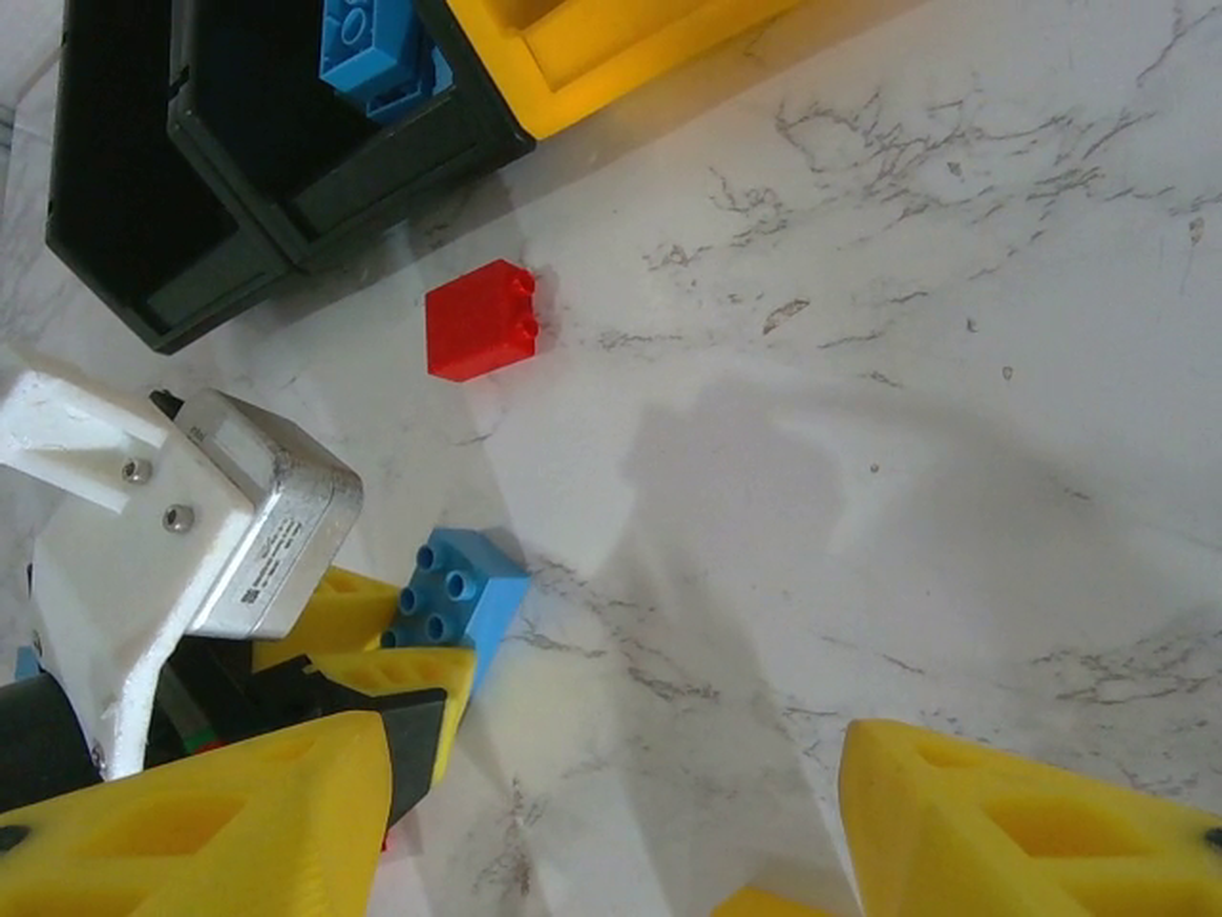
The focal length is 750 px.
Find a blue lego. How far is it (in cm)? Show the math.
Pixel: (464, 593)
Edge pixels: (438, 644), (487, 538)
Apparent span = √((487 - 438)² + (644 - 538)²) = 117 px
Physical span ≈ 3.9 cm
Distance = focal length × physical span / apparent span = 750 × 3.9 / 117 = 25.0 cm
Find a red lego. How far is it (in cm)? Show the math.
Pixel: (482, 329)
Edge pixels: (476, 270), (485, 372)
Apparent span = √((485 - 476)² + (372 - 270)²) = 102 px
Physical span ≈ 3.5 cm
Distance = focal length × physical span / apparent span = 750 × 3.5 / 102 = 25.7 cm
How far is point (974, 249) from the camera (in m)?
0.182
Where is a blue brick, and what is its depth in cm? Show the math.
Pixel: (371, 37)
Edge pixels: (321, 51), (419, 51)
Apparent span = 419 - 321 = 98 px
Physical span ≈ 3.7 cm
Distance = focal length × physical span / apparent span = 750 × 3.7 / 98 = 28.3 cm
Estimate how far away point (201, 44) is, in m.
0.269
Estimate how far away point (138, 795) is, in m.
0.070
